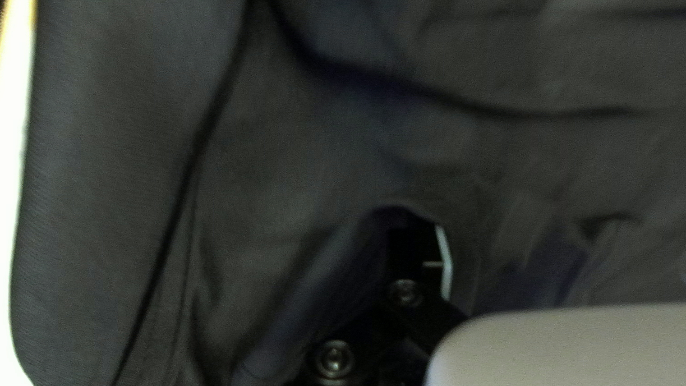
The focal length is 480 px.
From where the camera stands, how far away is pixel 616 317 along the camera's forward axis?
0.073 metres

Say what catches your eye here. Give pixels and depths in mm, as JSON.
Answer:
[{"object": "shirt", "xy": [503, 70], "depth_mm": 168}]

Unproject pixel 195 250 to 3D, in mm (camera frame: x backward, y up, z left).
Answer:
(-160, -19, 49)

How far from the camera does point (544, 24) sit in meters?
0.165

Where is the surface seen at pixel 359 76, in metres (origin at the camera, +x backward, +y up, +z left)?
(-0.157, 0.038, -0.006)

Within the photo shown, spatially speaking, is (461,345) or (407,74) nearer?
(461,345)

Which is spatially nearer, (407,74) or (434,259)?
(434,259)

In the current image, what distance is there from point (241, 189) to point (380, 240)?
53 mm

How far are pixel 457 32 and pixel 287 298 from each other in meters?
0.109

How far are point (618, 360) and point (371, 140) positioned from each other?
0.111 meters

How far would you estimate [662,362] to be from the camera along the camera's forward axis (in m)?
0.065

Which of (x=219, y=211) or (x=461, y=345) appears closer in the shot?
(x=461, y=345)

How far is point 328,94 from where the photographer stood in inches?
6.17

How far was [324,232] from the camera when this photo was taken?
166mm

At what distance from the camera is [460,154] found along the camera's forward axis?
0.176 metres

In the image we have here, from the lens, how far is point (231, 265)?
0.537 feet

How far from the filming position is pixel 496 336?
0.071m

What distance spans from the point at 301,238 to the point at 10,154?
0.087 meters
